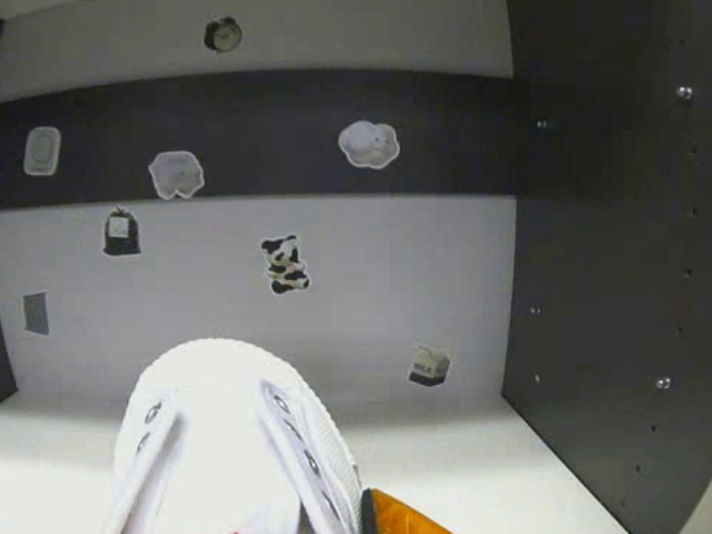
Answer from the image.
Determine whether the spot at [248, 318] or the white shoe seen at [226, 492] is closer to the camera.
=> the white shoe seen at [226, 492]
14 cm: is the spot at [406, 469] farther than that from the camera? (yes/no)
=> yes
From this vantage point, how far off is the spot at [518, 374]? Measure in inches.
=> ~16.4 in
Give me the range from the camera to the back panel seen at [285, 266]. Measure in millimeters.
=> ~408 mm
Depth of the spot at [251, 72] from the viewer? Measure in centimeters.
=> ~36.5 cm
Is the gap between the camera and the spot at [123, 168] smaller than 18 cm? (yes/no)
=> no
